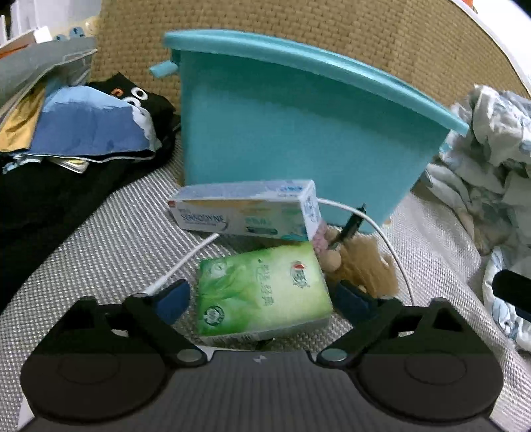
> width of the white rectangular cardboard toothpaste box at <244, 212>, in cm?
3.7 centimeters
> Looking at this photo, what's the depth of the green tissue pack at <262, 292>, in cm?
13.1 centimeters
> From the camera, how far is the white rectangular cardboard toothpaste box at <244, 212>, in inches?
6.2 inches
